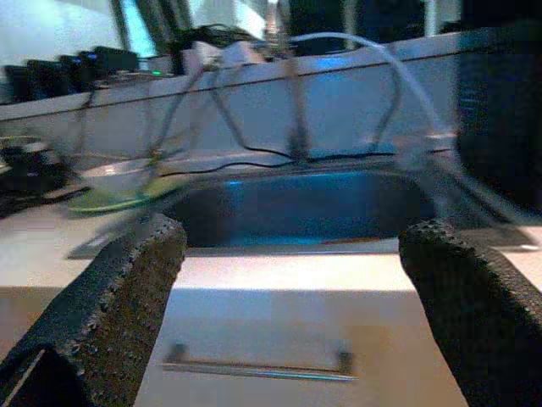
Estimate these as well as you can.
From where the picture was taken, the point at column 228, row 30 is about 31.8 inches away.
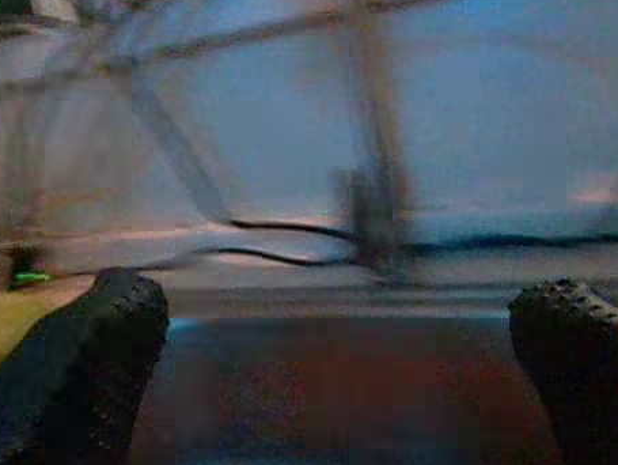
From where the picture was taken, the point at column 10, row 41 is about 19.8 inches away.
